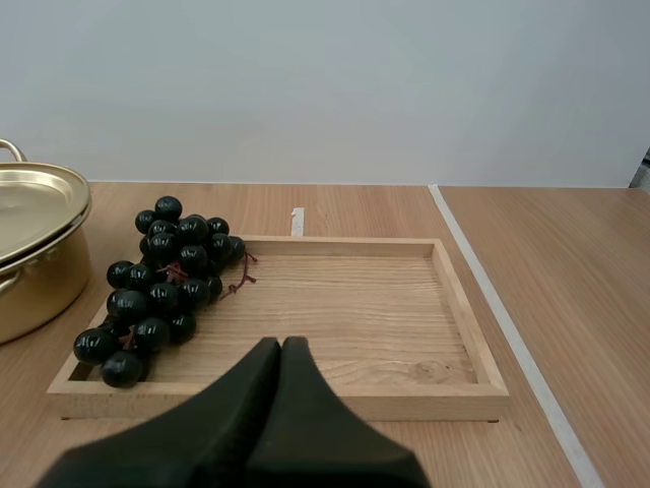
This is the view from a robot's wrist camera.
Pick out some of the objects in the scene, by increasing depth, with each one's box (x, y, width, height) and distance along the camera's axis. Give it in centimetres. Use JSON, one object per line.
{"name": "black grape bunch", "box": [73, 196, 183, 191], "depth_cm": 24.7}
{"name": "gold metal pot", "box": [0, 139, 91, 204], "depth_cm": 26.2}
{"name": "wooden tray", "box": [48, 237, 461, 184], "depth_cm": 28.5}

